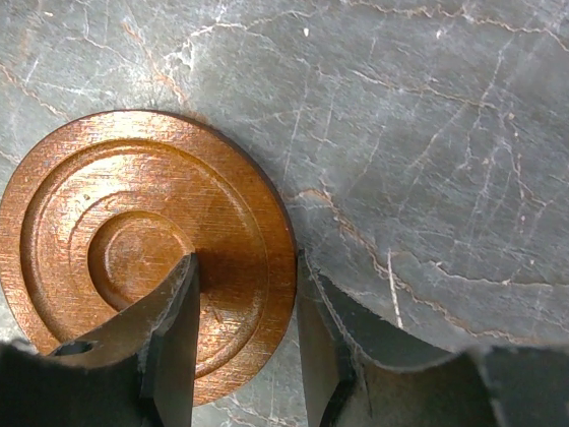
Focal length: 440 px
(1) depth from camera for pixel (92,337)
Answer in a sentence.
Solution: From the viewpoint of this photo, pixel (92,337) is 7.9 cm away.
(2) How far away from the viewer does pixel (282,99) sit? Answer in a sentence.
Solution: In camera coordinates, pixel (282,99) has a depth of 14.2 cm.
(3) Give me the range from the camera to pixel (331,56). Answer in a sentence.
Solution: From the look of it, pixel (331,56) is 13.8 cm from the camera.
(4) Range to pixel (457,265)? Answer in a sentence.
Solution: Relative to the camera, pixel (457,265) sits at a depth of 14.9 cm.
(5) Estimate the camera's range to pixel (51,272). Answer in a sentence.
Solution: The camera's distance to pixel (51,272) comes out to 15.4 cm.
